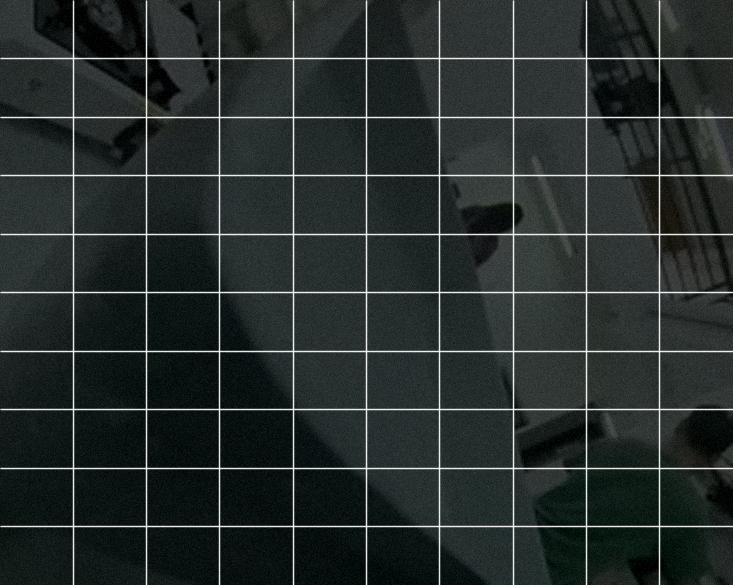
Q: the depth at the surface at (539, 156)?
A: ~442 centimetres
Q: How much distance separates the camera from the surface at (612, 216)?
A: ~379 centimetres
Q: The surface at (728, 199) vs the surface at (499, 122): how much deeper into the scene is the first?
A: ~140 centimetres
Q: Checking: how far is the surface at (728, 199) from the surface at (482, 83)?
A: ~378 centimetres
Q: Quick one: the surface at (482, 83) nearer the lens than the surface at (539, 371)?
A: Yes
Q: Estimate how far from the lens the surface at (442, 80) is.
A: ~268 centimetres
